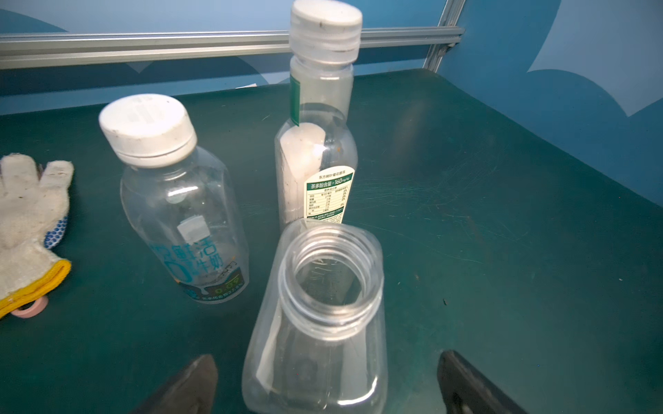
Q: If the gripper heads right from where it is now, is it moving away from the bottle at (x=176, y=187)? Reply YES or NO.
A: YES
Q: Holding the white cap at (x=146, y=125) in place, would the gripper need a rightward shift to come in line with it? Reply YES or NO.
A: NO
